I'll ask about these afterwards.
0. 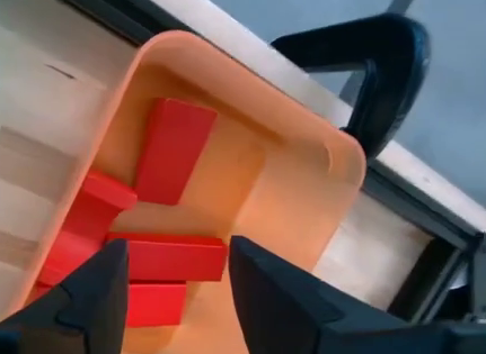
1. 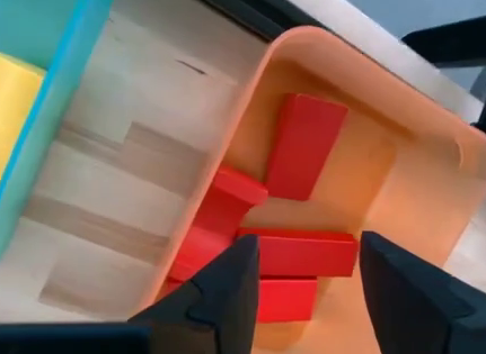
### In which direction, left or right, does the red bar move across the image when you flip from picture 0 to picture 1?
right

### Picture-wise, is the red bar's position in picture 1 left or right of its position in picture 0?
right

